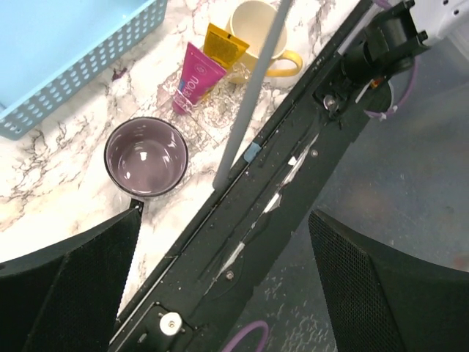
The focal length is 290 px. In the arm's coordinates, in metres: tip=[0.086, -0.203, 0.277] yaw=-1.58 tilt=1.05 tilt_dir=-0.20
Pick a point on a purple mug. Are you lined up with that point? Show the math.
Purple mug: pixel (147, 155)
Spot straight below the gripper: (171, 218)
Error right in the image: about -0.037 m
Error up in the image: about 0.085 m
Image right, in the arm's axes = (cos(yaw), sin(yaw)) = (cos(-1.58), sin(-1.58)) = (-0.009, -1.000)
Image up, in the arm's axes = (-sin(yaw), cos(yaw)) = (1.000, -0.009)
Move = error right * image right + error up * image up = -0.037 * (-0.009, -1.000) + 0.085 * (1.000, -0.009) = (0.085, 0.036) m
Goal = tip + move = (0.086, -0.203) + (0.085, 0.036) = (0.171, -0.167) m
Distance to move = sqrt(0.085^2 + 0.036^2) = 0.092 m
Lined up (within 0.02 m)? 0.092 >= 0.02, so no
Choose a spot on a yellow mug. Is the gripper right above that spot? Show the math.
Yellow mug: pixel (256, 33)
Spot straight below the gripper: (171, 218)
Error right in the image: about 0.103 m
Error up in the image: about 0.263 m
Image right, in the arm's axes = (cos(yaw), sin(yaw)) = (cos(-1.58), sin(-1.58)) = (-0.009, -1.000)
Image up, in the arm's axes = (-sin(yaw), cos(yaw)) = (1.000, -0.009)
Move = error right * image right + error up * image up = 0.103 * (-0.009, -1.000) + 0.263 * (1.000, -0.009) = (0.262, -0.105) m
Goal = tip + move = (0.086, -0.203) + (0.262, -0.105) = (0.348, -0.308) m
Distance to move = sqrt(0.262^2 + (-0.105)^2) = 0.282 m
Lined up (within 0.02 m)? 0.282 >= 0.02, so no
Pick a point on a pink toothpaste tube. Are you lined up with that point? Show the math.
Pink toothpaste tube: pixel (194, 77)
Spot straight below the gripper: (171, 218)
Error right in the image: about 0.007 m
Error up in the image: about 0.151 m
Image right, in the arm's axes = (cos(yaw), sin(yaw)) = (cos(-1.58), sin(-1.58)) = (-0.009, -1.000)
Image up, in the arm's axes = (-sin(yaw), cos(yaw)) = (1.000, -0.009)
Move = error right * image right + error up * image up = 0.007 * (-0.009, -1.000) + 0.151 * (1.000, -0.009) = (0.151, -0.008) m
Goal = tip + move = (0.086, -0.203) + (0.151, -0.008) = (0.237, -0.211) m
Distance to move = sqrt(0.151^2 + (-0.008)^2) = 0.151 m
Lined up (within 0.02 m)? 0.151 >= 0.02, so no
